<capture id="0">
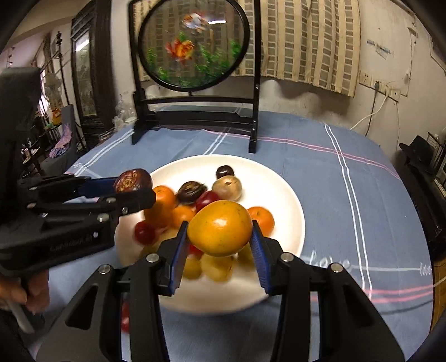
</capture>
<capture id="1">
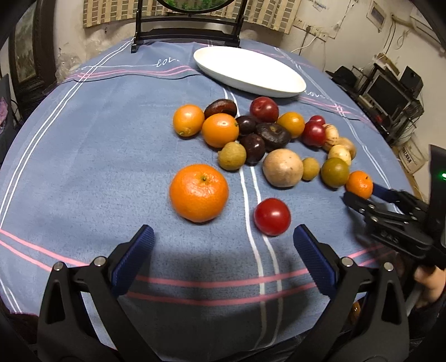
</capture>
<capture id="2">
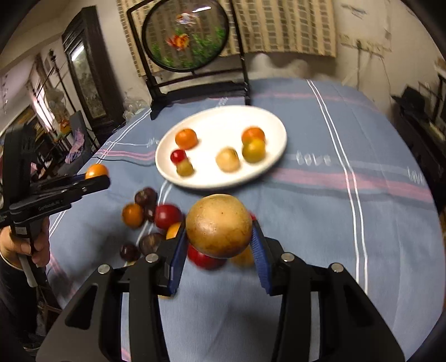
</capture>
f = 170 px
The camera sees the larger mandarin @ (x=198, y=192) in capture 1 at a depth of 12 cm.
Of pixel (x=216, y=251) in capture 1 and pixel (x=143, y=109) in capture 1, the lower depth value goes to pixel (x=216, y=251) in capture 1.
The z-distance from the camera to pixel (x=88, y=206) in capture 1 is 12 cm.
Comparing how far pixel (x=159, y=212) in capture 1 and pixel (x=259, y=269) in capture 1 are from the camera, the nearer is pixel (x=259, y=269) in capture 1.
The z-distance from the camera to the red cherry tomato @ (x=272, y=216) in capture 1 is 13 cm.
